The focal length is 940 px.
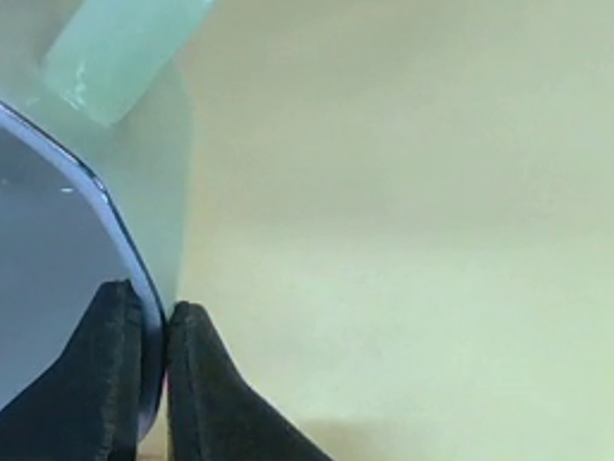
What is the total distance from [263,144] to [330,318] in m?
0.053

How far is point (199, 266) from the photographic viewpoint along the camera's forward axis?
0.258m

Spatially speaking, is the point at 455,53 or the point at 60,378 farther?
the point at 455,53

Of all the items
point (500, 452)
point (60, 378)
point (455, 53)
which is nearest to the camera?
point (60, 378)

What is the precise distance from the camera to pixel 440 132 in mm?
268

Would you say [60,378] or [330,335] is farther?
[330,335]

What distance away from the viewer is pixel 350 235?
0.874ft

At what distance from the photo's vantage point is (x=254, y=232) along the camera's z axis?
0.854ft

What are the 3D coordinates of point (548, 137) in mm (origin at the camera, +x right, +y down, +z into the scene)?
(67, -26, 275)

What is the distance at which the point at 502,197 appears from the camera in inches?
10.81

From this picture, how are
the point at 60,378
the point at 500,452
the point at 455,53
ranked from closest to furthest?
the point at 60,378
the point at 455,53
the point at 500,452

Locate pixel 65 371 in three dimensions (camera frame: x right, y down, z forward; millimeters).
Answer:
(-27, 16, 102)

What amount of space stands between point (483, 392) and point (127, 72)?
0.599 feet

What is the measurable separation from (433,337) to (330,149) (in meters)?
0.062

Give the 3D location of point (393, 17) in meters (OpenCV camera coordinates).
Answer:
(0.023, -0.058, 0.260)

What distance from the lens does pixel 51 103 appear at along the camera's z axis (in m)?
0.128

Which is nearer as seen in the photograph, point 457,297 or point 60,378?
point 60,378

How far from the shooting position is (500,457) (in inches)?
11.25

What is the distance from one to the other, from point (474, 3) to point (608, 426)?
0.130 metres

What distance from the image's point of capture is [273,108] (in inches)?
10.10

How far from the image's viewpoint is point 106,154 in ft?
0.425

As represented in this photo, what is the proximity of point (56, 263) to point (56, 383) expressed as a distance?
0.264 feet

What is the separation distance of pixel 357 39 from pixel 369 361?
91 millimetres
